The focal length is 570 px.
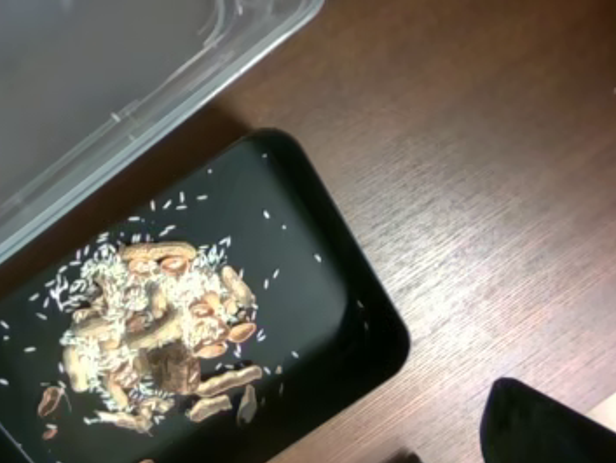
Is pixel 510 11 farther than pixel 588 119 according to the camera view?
No

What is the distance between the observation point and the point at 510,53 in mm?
416

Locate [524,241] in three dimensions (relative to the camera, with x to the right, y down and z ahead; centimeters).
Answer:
(15.7, 0.7, 45.4)

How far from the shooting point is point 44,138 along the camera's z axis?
0.32 metres

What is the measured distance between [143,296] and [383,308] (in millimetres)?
161

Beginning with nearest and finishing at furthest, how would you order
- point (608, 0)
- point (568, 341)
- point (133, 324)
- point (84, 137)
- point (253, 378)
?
point (84, 137)
point (133, 324)
point (253, 378)
point (608, 0)
point (568, 341)

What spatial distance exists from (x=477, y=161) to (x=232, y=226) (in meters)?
0.18

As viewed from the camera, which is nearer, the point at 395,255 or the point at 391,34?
the point at 391,34

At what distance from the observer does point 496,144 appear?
428 mm

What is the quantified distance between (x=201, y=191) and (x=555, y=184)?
26.5cm

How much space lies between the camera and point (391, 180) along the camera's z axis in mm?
408

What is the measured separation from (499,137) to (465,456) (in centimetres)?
24.9

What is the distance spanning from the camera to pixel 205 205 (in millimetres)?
363

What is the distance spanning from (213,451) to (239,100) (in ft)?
0.80

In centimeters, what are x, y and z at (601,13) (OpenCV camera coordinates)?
(20.6, -15.6, 43.4)

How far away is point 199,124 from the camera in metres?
0.35

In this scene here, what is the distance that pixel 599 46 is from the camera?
43.9 cm

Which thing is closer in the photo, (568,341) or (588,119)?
(588,119)

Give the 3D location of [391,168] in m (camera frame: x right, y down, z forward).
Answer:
(0.056, -0.044, 0.405)

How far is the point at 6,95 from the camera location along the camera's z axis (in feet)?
1.02

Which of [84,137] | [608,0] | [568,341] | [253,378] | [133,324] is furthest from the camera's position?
[568,341]

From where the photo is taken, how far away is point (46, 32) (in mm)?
310

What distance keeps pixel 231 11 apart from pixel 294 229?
14.7cm
